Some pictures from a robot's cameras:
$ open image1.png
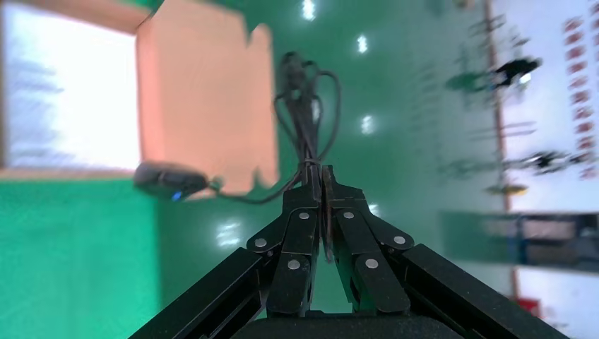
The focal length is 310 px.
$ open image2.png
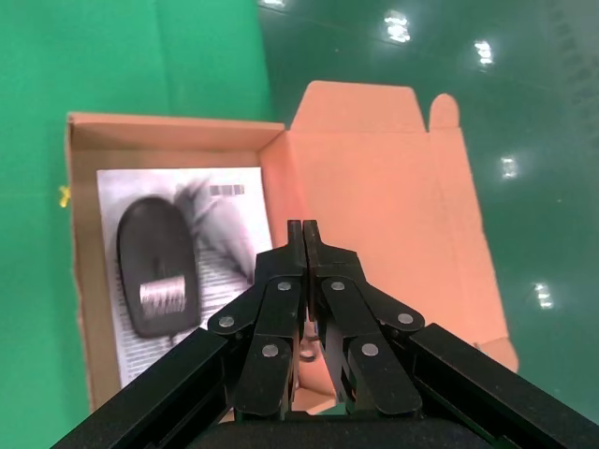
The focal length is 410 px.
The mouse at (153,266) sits 31 cm from the camera.
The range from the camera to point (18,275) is 29 cm.
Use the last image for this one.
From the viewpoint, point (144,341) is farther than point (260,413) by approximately 24 cm.
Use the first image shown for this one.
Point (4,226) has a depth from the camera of 35 cm.
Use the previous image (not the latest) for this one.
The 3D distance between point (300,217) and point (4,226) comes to 42 cm.
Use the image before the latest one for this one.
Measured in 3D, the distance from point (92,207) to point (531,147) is 452 cm.
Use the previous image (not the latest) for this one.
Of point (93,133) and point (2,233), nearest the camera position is point (2,233).
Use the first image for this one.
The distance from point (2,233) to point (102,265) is 11 cm.
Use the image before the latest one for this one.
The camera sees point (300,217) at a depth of 11 cm.
